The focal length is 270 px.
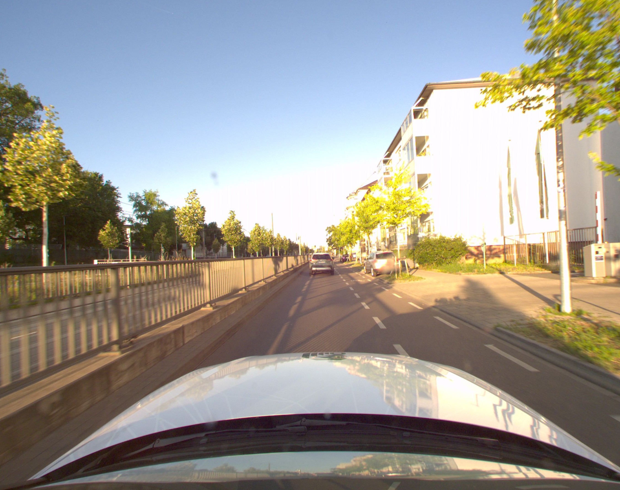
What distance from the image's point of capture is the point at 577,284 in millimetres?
8442

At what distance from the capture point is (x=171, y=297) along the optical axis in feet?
13.9

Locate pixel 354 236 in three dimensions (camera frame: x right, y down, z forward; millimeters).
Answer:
(5662, -1056, 33467)

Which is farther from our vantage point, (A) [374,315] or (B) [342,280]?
(B) [342,280]

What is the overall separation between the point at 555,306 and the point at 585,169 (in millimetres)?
21326

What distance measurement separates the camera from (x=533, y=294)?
7.57m

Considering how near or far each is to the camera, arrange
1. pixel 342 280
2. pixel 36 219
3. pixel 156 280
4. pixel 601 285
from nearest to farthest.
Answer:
pixel 156 280
pixel 601 285
pixel 342 280
pixel 36 219

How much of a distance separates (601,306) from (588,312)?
89 centimetres

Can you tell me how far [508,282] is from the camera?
988 cm

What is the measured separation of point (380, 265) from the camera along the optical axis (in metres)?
17.0

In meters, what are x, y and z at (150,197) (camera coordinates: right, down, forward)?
(-45.62, -13.51, 79.02)

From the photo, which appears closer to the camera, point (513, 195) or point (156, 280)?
point (156, 280)

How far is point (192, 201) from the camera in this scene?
19.4 m

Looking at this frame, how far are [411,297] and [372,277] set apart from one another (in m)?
8.11

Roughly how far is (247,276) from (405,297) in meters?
5.40

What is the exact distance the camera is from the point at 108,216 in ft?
158

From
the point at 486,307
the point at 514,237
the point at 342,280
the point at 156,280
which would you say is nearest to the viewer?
the point at 156,280

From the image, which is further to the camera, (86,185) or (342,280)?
(342,280)

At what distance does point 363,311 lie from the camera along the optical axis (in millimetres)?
6988

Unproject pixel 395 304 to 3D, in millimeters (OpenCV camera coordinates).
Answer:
(2546, 1754, 7836)

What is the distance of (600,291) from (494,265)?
10924mm

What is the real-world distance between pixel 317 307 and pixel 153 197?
86.9 meters

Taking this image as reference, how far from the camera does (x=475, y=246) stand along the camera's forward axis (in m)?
19.7
